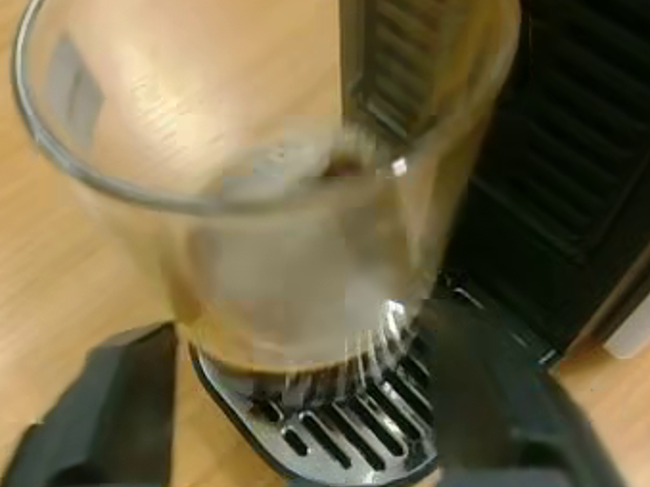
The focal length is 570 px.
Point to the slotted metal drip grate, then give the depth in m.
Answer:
[332,424], 0.134 m

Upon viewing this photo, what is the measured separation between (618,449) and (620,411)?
0.44 inches

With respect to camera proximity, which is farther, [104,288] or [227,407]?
[104,288]

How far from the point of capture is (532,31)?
10.5 cm

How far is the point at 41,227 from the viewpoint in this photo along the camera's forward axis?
0.669 ft

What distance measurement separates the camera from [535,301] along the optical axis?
0.140 metres

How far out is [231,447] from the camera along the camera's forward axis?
154 mm

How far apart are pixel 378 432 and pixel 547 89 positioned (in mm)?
79

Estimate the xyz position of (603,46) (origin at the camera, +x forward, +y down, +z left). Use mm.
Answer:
(96, -29, -42)

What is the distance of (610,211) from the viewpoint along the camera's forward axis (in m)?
0.110

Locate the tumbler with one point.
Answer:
[275,156]

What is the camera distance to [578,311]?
131 mm

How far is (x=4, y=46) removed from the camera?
260 mm

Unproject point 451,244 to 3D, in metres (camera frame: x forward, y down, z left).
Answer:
(0.155, 0.001, -0.033)

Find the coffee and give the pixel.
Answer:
[313,175]

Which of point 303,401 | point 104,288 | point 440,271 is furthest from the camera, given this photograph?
point 104,288

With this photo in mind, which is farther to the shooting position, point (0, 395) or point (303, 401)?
point (0, 395)

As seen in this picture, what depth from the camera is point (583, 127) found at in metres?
0.106

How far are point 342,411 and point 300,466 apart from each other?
17mm

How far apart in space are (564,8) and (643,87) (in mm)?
17
